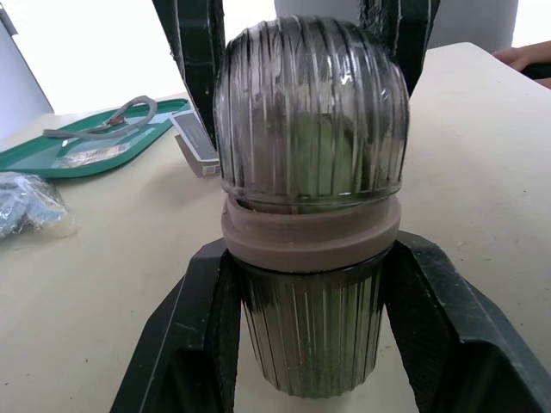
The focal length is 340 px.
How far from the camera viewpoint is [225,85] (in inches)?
2.66

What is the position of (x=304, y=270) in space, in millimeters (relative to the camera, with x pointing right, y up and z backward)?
(5, -12, -67)

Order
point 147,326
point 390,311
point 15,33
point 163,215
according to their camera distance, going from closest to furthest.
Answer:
1. point 147,326
2. point 390,311
3. point 163,215
4. point 15,33

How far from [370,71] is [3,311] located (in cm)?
26.0

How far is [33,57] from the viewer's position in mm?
858

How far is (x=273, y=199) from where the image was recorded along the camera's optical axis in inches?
2.50

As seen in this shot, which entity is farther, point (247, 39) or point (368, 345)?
point (368, 345)

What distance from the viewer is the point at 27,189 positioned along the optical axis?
11.66 inches

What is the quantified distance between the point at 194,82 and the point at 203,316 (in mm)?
50

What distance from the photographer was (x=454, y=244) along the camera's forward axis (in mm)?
165

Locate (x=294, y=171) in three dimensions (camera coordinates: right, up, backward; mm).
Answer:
(3, 6, -60)

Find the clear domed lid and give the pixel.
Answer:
[310, 113]

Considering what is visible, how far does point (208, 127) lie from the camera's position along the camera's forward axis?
0.080 m

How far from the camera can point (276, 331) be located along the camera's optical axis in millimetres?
83

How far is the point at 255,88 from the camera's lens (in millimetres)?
64

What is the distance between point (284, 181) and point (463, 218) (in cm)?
15.3

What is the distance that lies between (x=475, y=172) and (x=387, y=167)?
180 millimetres

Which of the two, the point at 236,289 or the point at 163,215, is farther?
the point at 163,215
